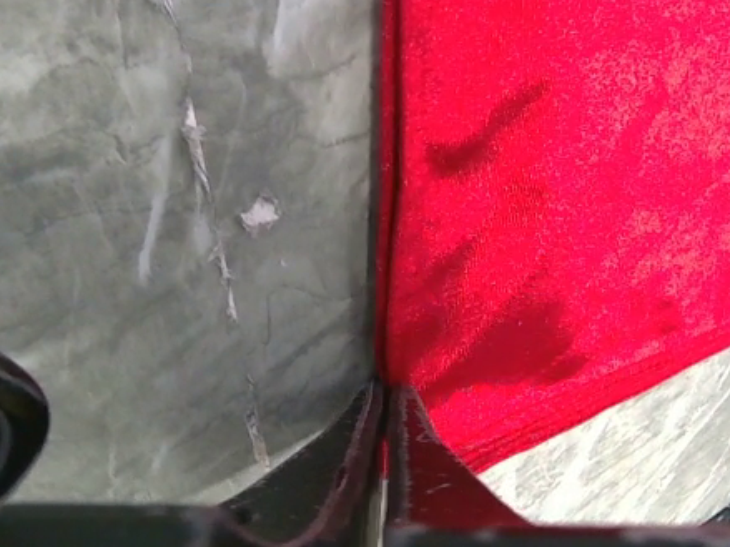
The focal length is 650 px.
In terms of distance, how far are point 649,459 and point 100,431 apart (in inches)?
8.62

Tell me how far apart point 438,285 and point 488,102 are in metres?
0.039

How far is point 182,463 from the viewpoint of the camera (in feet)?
0.434

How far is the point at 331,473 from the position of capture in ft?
0.292

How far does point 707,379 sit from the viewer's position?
0.814 feet

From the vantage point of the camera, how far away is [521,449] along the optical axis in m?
0.186

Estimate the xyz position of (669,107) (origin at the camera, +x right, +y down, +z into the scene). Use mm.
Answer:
(74, -41, 156)

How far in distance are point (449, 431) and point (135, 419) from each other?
7.9 centimetres

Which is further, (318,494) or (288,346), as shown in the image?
(288,346)

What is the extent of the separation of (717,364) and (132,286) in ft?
0.746

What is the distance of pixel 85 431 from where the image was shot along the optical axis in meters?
0.118

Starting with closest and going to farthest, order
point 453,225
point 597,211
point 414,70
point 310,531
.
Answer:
point 310,531, point 414,70, point 453,225, point 597,211

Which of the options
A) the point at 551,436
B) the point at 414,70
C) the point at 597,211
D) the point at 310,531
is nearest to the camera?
the point at 310,531

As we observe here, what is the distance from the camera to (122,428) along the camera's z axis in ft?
0.399

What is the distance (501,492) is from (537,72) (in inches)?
5.30

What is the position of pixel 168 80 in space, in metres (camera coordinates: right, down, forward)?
(-0.028, -0.028, 0.099)

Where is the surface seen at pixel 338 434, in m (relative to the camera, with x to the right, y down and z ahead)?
(-0.004, 0.026, 0.104)

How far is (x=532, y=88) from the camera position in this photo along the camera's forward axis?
0.431 ft

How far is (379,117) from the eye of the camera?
119 mm

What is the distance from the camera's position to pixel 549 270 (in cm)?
15.9

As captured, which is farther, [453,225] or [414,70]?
[453,225]

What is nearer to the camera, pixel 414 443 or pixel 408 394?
pixel 414 443

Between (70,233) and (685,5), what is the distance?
0.440 feet
